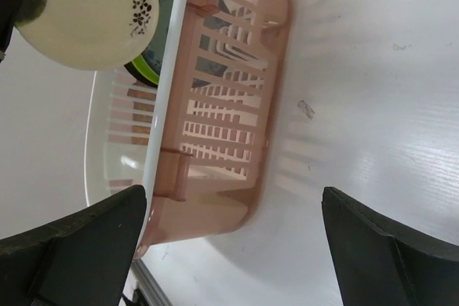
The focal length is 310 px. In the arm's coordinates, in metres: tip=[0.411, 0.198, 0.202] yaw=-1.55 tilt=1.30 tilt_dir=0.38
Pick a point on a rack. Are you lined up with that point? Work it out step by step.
Rack: at (222, 109)
Where the gripper would land if lowered vertically: (409, 210)
Error right in the picture: about -0.138 m
Error up in the picture: about 0.110 m
Picture right, in the arm's axes = (cos(yaw), sin(yaw)) = (cos(-1.55), sin(-1.55)) = (0.021, -1.000)
Picture up, in the arm's axes = (-sin(yaw), cos(yaw)) = (1.000, 0.021)
Move = error right * picture right + error up * picture up = -0.138 * (0.021, -1.000) + 0.110 * (1.000, 0.021) = (0.107, 0.140) m
Goal = tip + move = (0.411, 0.198) + (0.107, 0.140) = (0.518, 0.338) m
Length of the move = sqrt(0.107^2 + 0.140^2) = 0.176 m
Lined up (within 0.02 m)? 0.176 >= 0.02, so no
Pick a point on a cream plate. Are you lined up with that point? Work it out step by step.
Cream plate: at (89, 14)
Where the gripper would land if lowered vertically: (409, 210)
Error right in the picture: about -0.213 m
Error up in the picture: about 0.215 m
Picture right, in the arm's axes = (cos(yaw), sin(yaw)) = (cos(-1.55), sin(-1.55)) = (0.021, -1.000)
Picture up, in the arm's axes = (-sin(yaw), cos(yaw)) = (1.000, 0.021)
Move = error right * picture right + error up * picture up = -0.213 * (0.021, -1.000) + 0.215 * (1.000, 0.021) = (0.211, 0.218) m
Goal = tip + move = (0.411, 0.198) + (0.211, 0.218) = (0.622, 0.416) m
Length of the move = sqrt(0.211^2 + 0.218^2) = 0.303 m
Lined up (within 0.02 m)? 0.303 >= 0.02, so no
